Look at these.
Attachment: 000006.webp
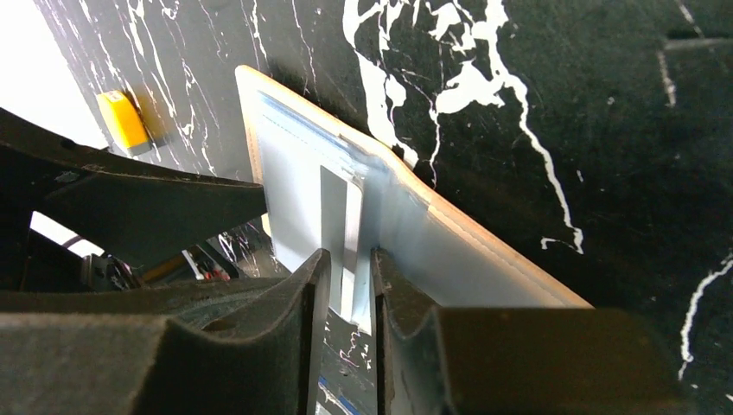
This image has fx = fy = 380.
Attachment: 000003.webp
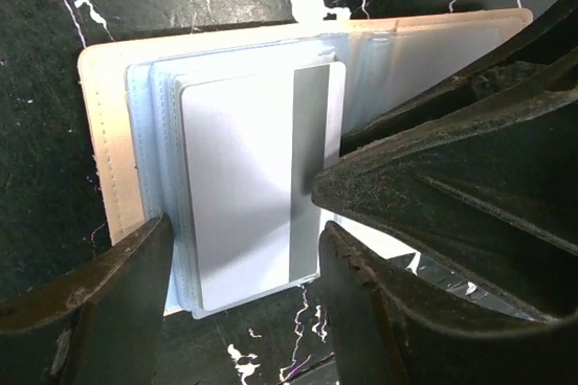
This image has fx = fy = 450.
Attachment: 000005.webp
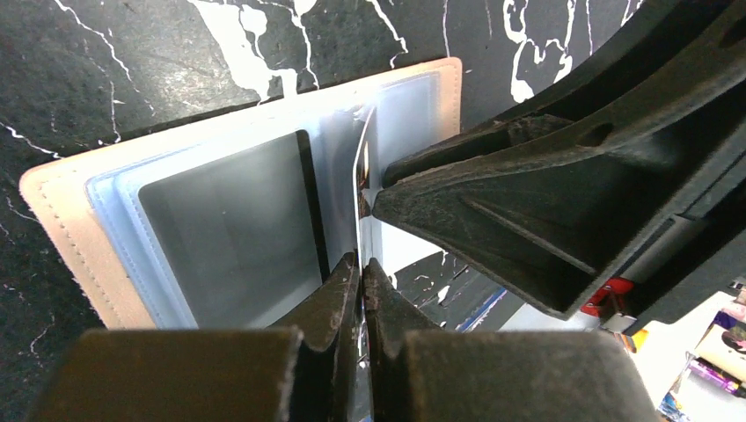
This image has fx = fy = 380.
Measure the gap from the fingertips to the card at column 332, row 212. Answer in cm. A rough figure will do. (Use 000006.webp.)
2 centimeters.

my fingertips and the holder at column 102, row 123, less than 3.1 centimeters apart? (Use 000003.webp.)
No.

